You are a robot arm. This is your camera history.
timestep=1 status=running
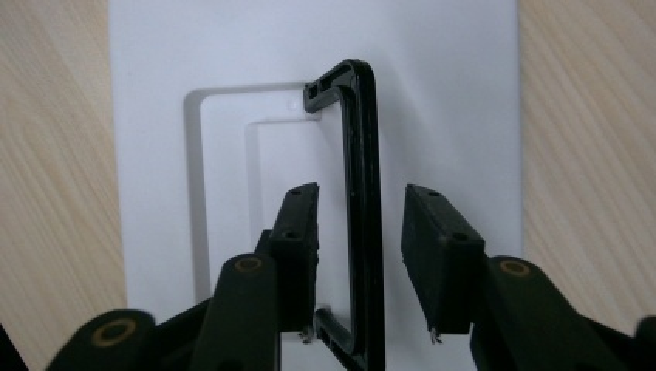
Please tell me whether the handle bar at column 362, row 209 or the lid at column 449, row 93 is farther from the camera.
That would be the lid.
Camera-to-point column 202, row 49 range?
That's 167 mm.
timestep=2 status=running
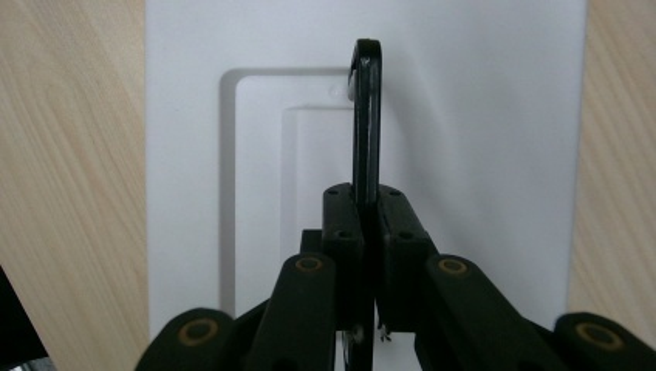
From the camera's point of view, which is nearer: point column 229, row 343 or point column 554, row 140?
I'd say point column 229, row 343.
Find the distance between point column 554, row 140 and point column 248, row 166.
About 146 mm.
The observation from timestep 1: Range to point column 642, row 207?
164 mm from the camera.
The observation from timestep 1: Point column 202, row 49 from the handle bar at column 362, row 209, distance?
Approximately 129 mm.
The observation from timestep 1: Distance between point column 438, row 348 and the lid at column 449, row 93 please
They're about 128 mm apart.
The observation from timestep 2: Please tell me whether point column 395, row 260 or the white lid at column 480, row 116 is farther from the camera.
The white lid at column 480, row 116, I'd say.
